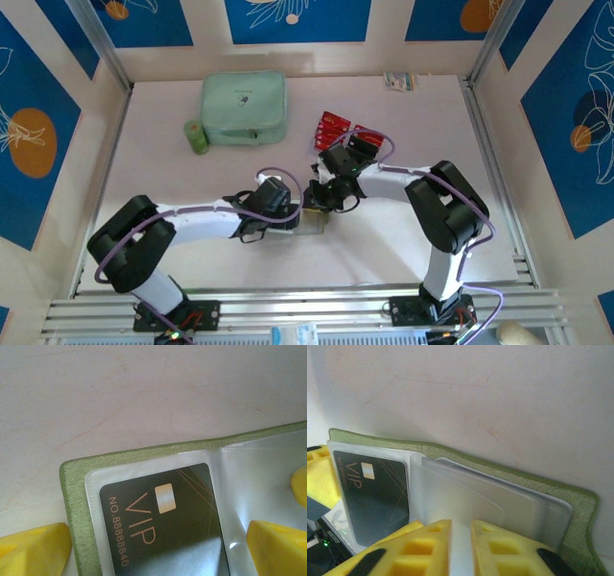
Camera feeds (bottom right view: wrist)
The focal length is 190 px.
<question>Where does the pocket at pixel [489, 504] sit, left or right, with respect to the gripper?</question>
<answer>right</answer>
